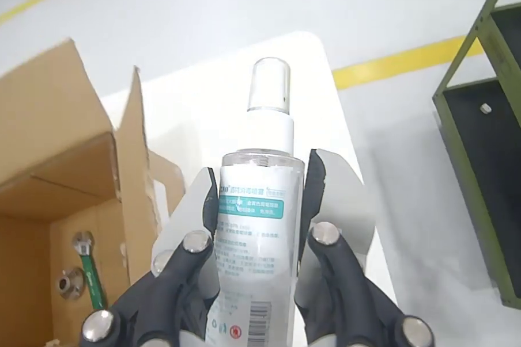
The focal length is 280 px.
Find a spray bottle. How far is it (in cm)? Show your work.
Pixel: (257, 234)
Opposite edges: (219, 202), (300, 209)
Size in pixels = √((300 − 219)² + (209 − 202)²) = 81 px
Real size ≈ 3.5 cm
Distance = focal length × real size ÷ size in pixels = 280 × 3.5 ÷ 81 = 12.1 cm
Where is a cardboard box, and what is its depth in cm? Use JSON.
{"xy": [32, 162], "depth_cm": 35.9}
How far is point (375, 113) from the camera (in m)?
1.117
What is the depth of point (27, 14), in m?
2.021
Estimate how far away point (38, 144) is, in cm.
35.2
